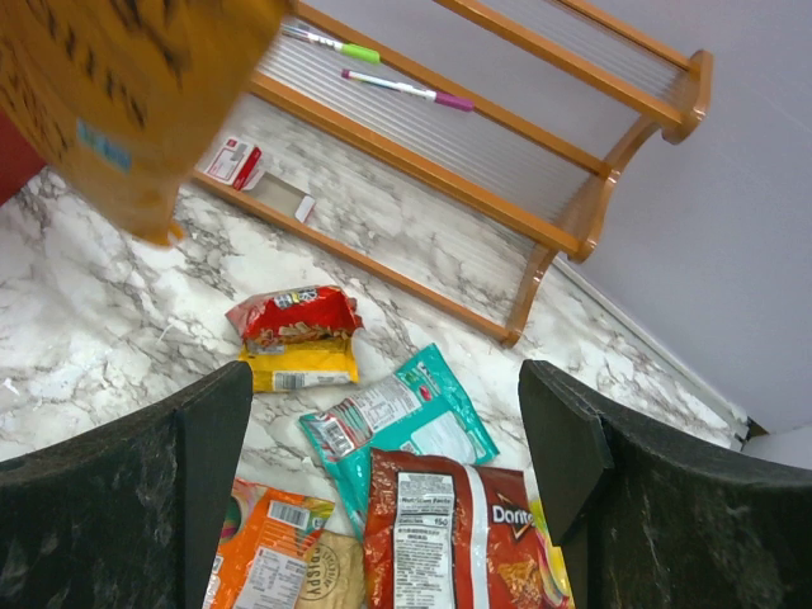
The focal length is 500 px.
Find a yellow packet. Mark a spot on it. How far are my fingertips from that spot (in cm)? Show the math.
Where the fingertips would meet: at (385, 368), depth ≈ 14.9 cm
Yellow packet: at (322, 362), depth ≈ 49.9 cm
Ahead = object depth − fingertip depth = 49.9 − 14.9 = 35.0 cm
Right of the fingertips ≈ -7.9 cm
Down from the fingertips ≈ 3.7 cm
Distance = √(ahead² + right² + down²) = √(35.0² + (-7.9)² + 3.7²) = 36.1 cm
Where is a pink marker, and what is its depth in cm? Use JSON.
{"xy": [454, 102], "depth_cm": 53.0}
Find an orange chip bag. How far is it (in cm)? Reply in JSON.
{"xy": [272, 527], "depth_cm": 41.5}
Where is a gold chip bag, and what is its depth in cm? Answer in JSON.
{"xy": [334, 580], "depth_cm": 43.8}
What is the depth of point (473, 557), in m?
0.438
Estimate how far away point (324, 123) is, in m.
0.479
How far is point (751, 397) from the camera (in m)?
0.643
